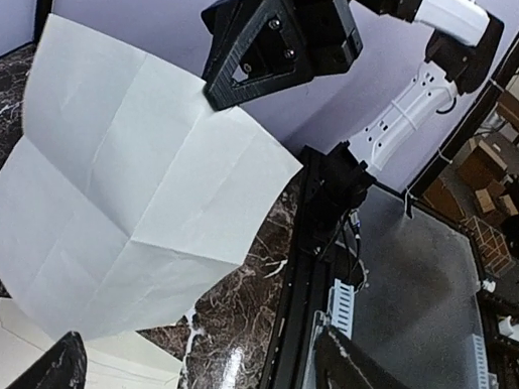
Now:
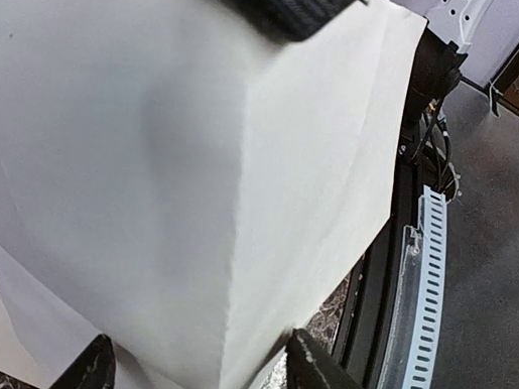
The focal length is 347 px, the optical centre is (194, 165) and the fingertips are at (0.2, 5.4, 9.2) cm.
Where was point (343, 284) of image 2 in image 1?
[261, 354]
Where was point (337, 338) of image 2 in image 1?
out of view
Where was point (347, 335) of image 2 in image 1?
out of view
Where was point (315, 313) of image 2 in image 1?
[239, 375]
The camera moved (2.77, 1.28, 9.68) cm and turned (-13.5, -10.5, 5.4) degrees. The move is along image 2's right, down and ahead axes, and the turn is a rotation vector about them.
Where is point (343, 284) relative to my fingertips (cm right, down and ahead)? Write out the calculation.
Match in image 1: (261, 354)
Lens distortion: too large to triangulate
Estimated depth ≈ 30.7 cm
Right of the camera ≈ 14.7 cm
Down from the camera ≈ 11.8 cm
From the fingertips = (right, down, depth) − fingertips = (14.7, 11.8, 30.7) − (0.2, 5.4, 9.2) = (14.5, 6.4, 21.5) cm
Between the fingers? no
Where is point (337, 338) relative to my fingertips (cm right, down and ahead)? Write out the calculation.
Match in image 1: out of view, so can't triangulate
Estimated depth ≈ 27.7 cm
Right of the camera ≈ 13.3 cm
Down from the camera ≈ 16.1 cm
From the fingertips = (right, down, depth) − fingertips = (13.3, 16.1, 27.7) − (0.2, 5.4, 9.2) = (13.1, 10.7, 18.5) cm
Between the fingers? no
